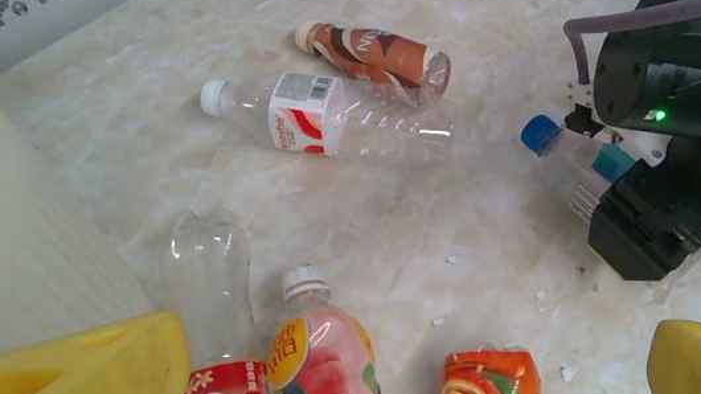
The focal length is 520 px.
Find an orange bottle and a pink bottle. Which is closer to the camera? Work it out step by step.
Orange bottle: pixel (410, 70), depth ≈ 45.9 cm
Pink bottle: pixel (322, 364), depth ≈ 30.3 cm
Compare the depths: 30.3 < 45.9
Closer: pink bottle
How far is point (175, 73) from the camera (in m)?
0.53
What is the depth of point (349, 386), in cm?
29.7
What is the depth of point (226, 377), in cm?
30.4
